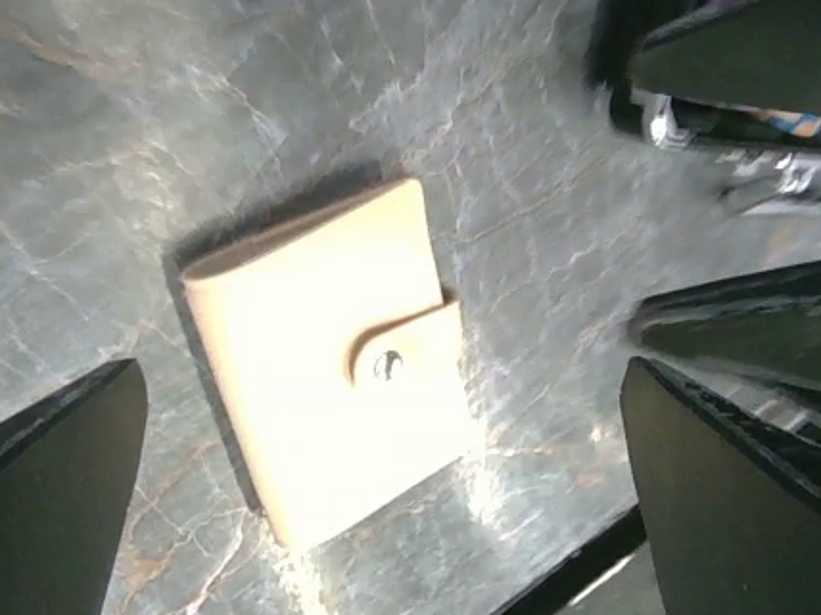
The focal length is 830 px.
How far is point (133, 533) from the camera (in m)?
0.250
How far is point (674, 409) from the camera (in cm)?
12.4
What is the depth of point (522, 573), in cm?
38.2
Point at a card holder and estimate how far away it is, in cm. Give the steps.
Position in the image: (327, 311)
Edge pixels: (226, 410), (460, 324)
Size in the image = sqrt((460 - 226)^2 + (410 - 324)^2) = 249 px
Actual size ≈ 7.9 cm
Depth = focal length * actual size / size in the image = 830 * 7.9 / 249 = 26.3 cm
